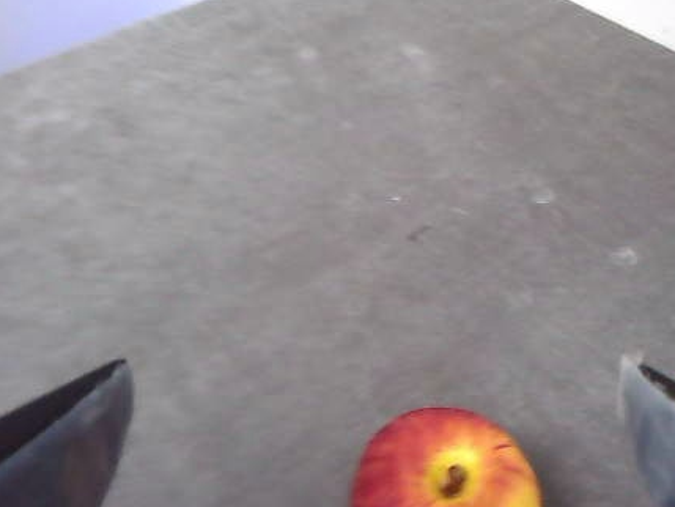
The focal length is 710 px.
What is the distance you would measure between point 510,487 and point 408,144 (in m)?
0.282

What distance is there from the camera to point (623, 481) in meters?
0.314

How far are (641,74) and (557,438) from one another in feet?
1.030

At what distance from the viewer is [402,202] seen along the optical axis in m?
0.446

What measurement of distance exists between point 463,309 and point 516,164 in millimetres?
127

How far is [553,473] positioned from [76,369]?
24.5 centimetres

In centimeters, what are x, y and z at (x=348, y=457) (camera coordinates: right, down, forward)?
(0.5, 9.6, 33.5)

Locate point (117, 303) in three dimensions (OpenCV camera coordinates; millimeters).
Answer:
(-123, 28, 410)

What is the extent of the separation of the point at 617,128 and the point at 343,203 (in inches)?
7.80

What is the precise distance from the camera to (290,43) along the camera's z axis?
0.586 meters

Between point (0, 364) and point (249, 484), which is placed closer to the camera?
point (249, 484)

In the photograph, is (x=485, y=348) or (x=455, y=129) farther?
(x=455, y=129)

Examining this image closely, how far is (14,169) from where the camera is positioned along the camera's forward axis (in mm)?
498

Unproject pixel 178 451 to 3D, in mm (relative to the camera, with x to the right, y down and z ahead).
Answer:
(-75, 94, 346)

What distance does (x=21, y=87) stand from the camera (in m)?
0.567

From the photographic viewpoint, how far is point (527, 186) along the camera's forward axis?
0.446m

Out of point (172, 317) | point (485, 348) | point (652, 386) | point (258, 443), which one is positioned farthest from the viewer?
point (172, 317)

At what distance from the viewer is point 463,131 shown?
1.605 feet

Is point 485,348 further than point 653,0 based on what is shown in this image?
No

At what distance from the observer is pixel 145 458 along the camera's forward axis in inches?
13.60

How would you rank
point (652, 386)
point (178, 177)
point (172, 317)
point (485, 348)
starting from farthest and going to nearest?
point (178, 177) > point (172, 317) > point (485, 348) > point (652, 386)

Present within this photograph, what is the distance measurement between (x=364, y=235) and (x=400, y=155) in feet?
0.256

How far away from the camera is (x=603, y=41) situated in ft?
1.806
